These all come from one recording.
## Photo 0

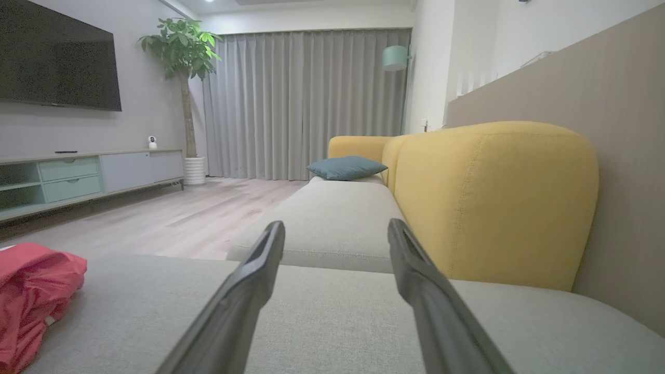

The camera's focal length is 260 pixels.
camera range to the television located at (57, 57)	186 cm
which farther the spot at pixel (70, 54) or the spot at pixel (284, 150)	The spot at pixel (284, 150)
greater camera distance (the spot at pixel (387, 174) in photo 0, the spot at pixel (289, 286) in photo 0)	The spot at pixel (387, 174) in photo 0
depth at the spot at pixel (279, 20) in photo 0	342 cm
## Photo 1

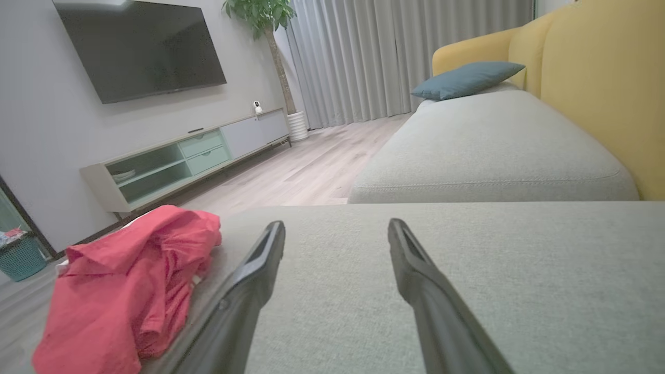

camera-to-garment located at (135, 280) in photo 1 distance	26 cm
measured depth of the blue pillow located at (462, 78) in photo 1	140 cm
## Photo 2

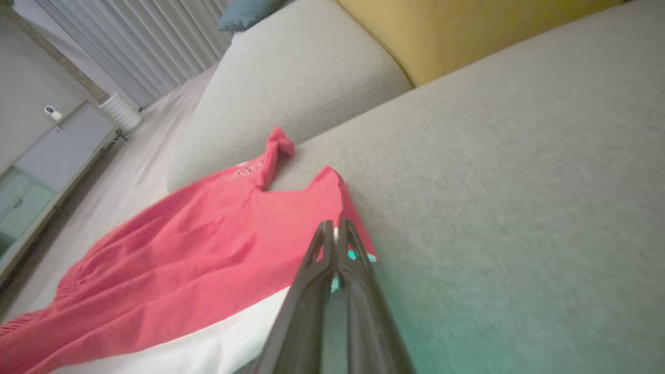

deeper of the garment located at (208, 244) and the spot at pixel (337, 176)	The garment located at (208, 244)
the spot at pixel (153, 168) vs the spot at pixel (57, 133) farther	The spot at pixel (57, 133)
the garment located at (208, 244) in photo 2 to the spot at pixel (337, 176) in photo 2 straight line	14 cm
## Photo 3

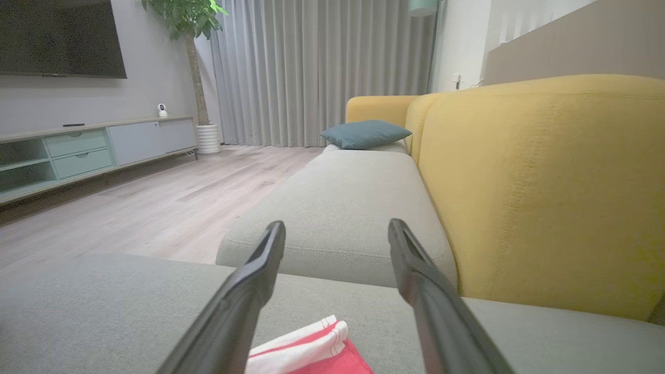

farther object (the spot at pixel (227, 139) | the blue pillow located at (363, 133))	The spot at pixel (227, 139)
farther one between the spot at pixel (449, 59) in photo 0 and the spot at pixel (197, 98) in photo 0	The spot at pixel (197, 98) in photo 0
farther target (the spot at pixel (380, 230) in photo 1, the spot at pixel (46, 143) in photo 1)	The spot at pixel (46, 143) in photo 1
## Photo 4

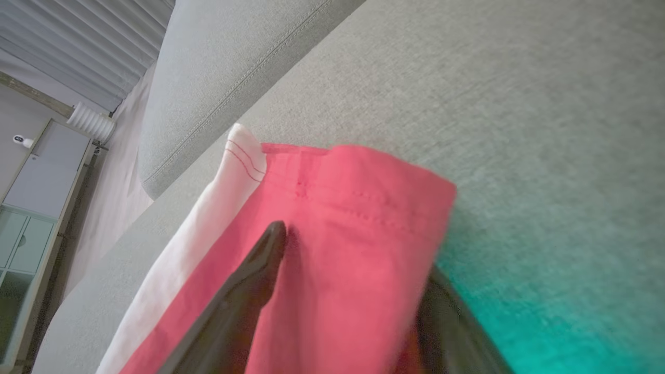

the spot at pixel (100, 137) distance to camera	255 cm
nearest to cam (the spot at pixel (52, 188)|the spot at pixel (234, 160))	The spot at pixel (234, 160)
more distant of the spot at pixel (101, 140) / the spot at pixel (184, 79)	The spot at pixel (101, 140)
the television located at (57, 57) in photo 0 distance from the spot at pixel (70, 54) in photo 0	12 cm
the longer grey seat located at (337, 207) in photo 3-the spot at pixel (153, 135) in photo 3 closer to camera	The longer grey seat located at (337, 207) in photo 3
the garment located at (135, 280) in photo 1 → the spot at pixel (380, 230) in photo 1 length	29 cm
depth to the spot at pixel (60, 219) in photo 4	178 cm
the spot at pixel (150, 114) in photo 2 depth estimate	291 cm
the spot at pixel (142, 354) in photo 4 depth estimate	11 cm
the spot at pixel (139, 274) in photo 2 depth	23 cm
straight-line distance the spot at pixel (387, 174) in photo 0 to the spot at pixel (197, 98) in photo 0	325 cm
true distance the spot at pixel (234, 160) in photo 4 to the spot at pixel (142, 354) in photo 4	10 cm
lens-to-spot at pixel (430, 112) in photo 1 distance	109 cm
